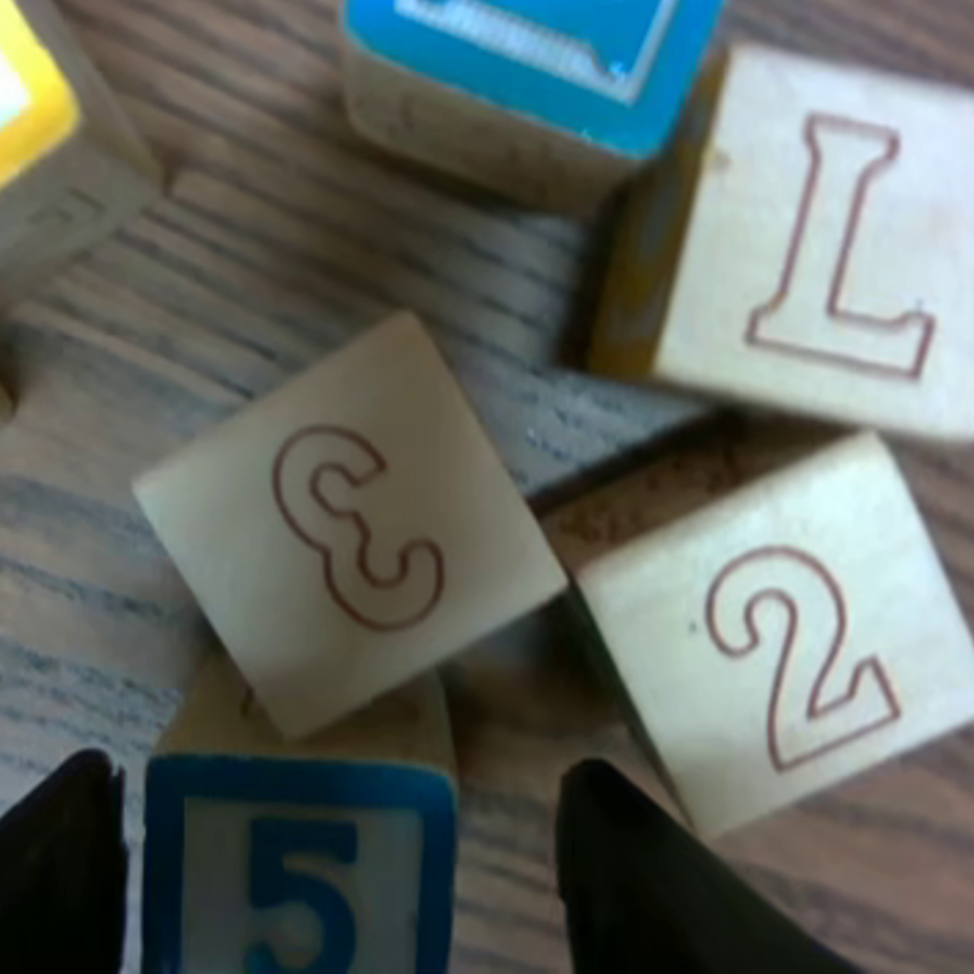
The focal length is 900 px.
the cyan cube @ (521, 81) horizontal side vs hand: right
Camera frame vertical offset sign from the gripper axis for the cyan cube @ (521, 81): up
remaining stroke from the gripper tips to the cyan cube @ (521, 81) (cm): 1.1
